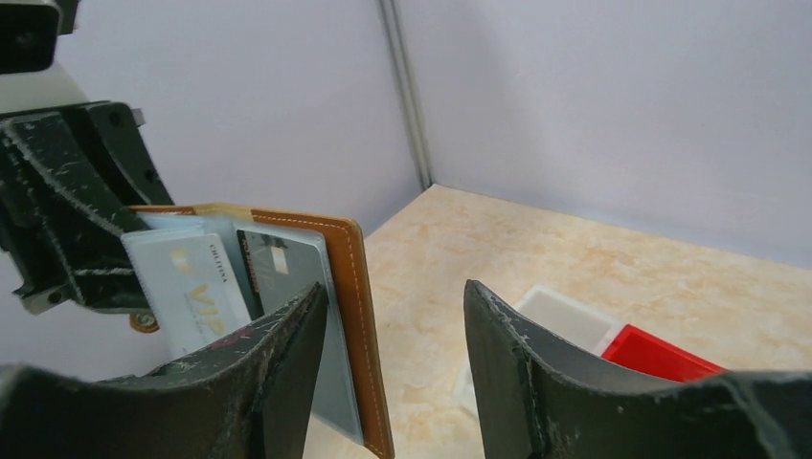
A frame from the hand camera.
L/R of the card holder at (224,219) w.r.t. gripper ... left
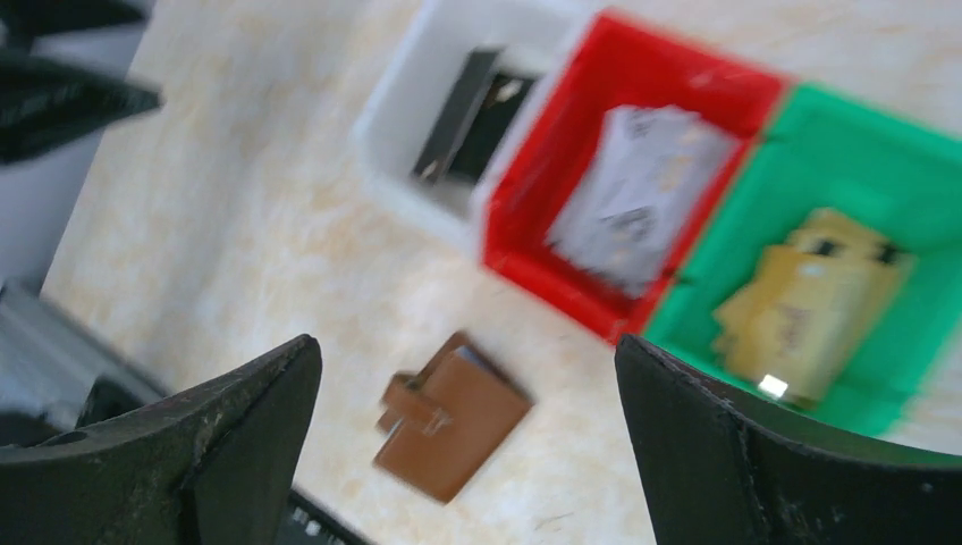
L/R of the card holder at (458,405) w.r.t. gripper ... left
